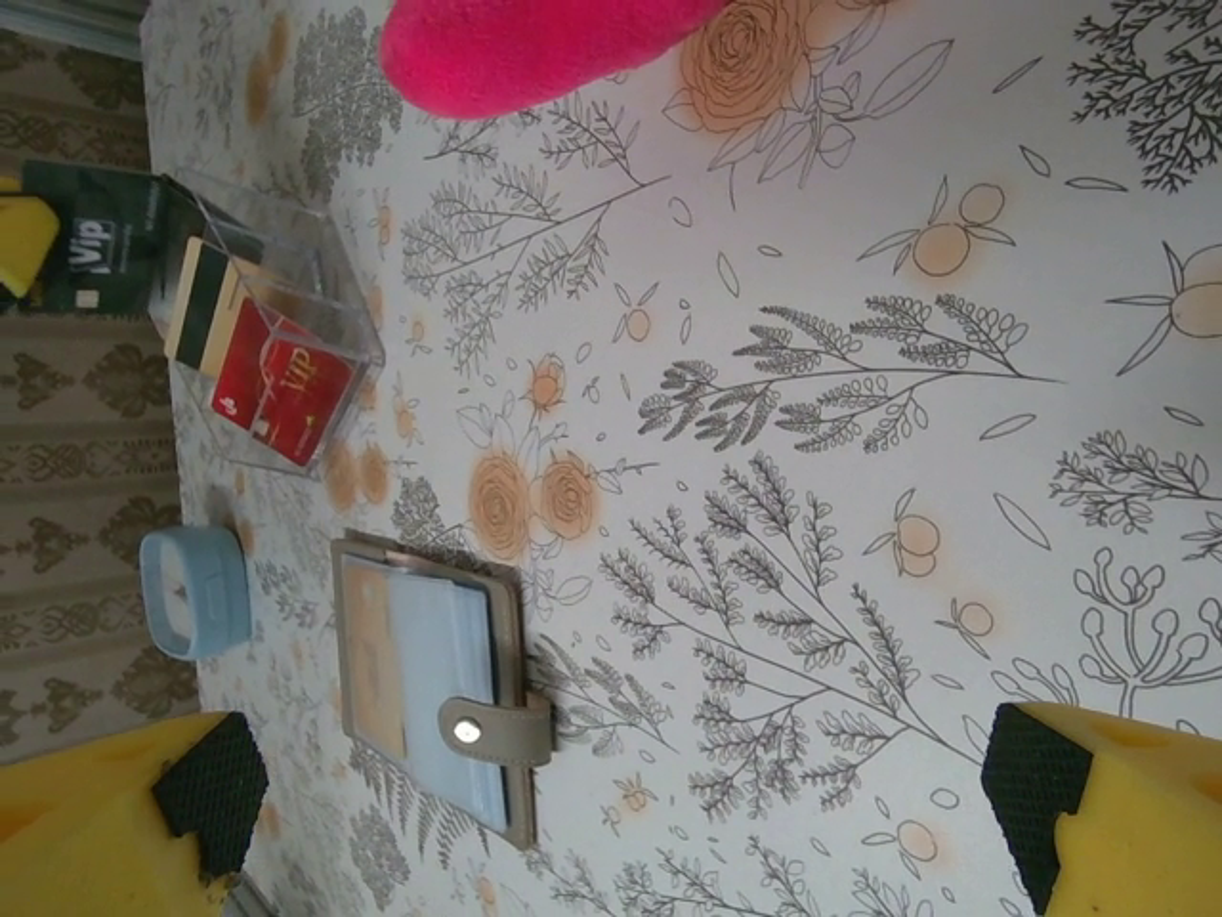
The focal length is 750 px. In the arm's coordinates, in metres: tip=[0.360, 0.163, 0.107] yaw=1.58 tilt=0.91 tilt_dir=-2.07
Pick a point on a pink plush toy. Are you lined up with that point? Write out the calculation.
Pink plush toy: pixel (464, 58)
Going straight down, the gripper lands at: (955, 607)
Gap right in the image ≈ -0.081 m
Gap up in the image ≈ 0.123 m
Image right, in the arm's axes = (cos(yaw), sin(yaw)) = (cos(1.58), sin(1.58)) = (-0.009, 1.000)
Image up, in the arm's axes = (-sin(yaw), cos(yaw)) = (-1.000, -0.009)
Move = gap right × image right + gap up × image up = -0.081 × (-0.009, 1.000) + 0.123 × (-1.000, -0.009) = (-0.122, -0.082) m
Target = tip + move = (0.360, 0.163) + (-0.122, -0.082) = (0.238, 0.081) m
Length of the move = √((-0.122)² + (-0.082)²) = 0.147 m
Lined up (within 0.02 m)? 0.147 ≥ 0.02, so no
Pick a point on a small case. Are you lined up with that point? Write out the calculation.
Small case: pixel (447, 658)
Going straight down, the gripper lands at: (955, 607)
Gap right in the image ≈ -0.194 m
Gap up in the image ≈ -0.052 m
Image right, in the arm's axes = (cos(yaw), sin(yaw)) = (cos(1.58), sin(1.58)) = (-0.009, 1.000)
Image up, in the arm's axes = (-sin(yaw), cos(yaw)) = (-1.000, -0.009)
Move = gap right × image right + gap up × image up = -0.194 × (-0.009, 1.000) + (-0.052) × (-1.000, -0.009) = (0.054, -0.194) m
Target = tip + move = (0.360, 0.163) + (0.054, -0.194) = (0.414, -0.031) m
Length of the move = √(0.054² + (-0.194)²) = 0.201 m
Lined up (within 0.02 m)? 0.201 ≥ 0.02, so no
